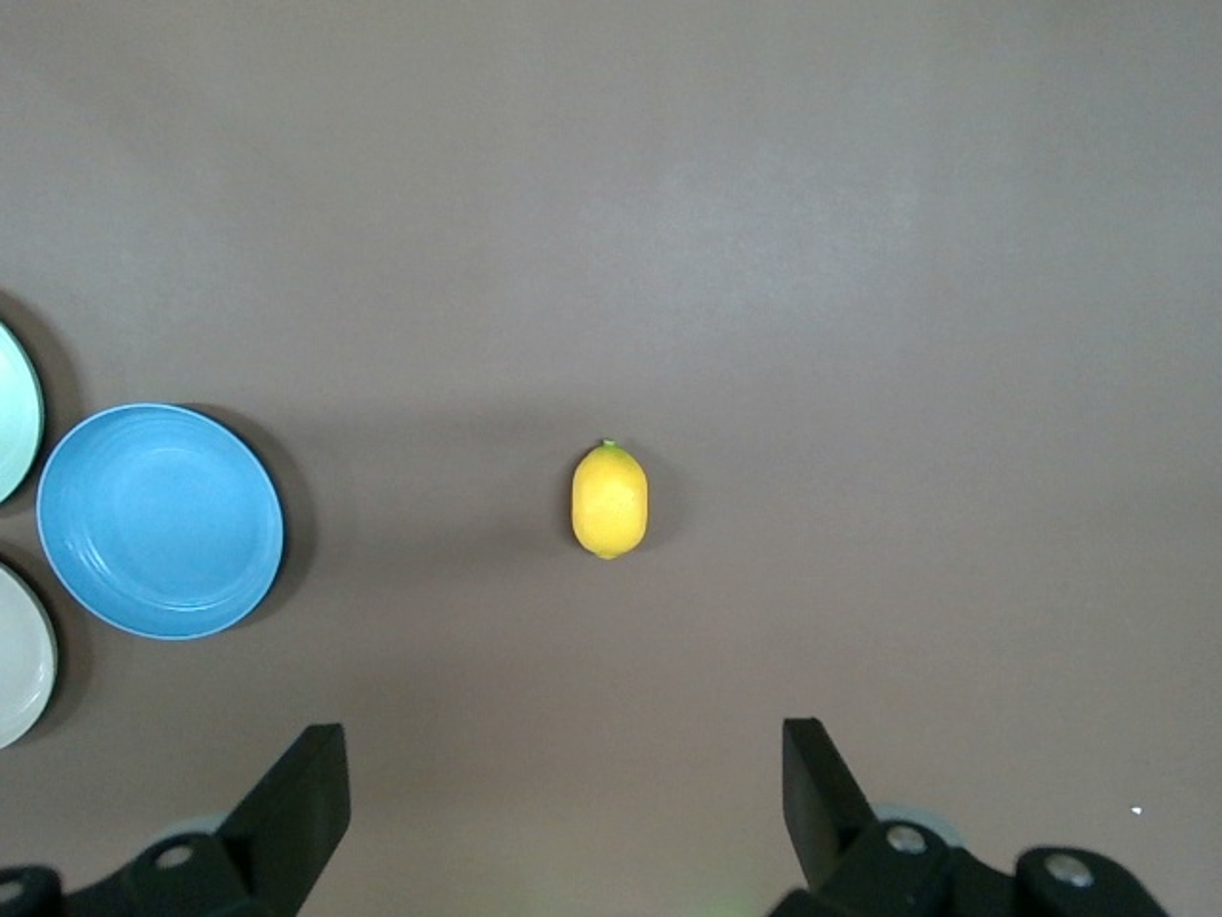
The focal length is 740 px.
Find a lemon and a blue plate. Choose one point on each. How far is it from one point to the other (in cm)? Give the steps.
Lemon: pixel (608, 478), depth ≈ 55.4 cm
Blue plate: pixel (159, 511), depth ≈ 60.3 cm
Difference in the image plane ≈ 37.1 cm
Depth difference = 60.3 − 55.4 = 4.9 cm
Straight-line distance = √(difference in the image plane² + depth difference²) = √(37.1² + 4.9²) = 37.4 cm
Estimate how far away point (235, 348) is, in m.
0.591
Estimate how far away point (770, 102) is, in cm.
55.6
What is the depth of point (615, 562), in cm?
62.2
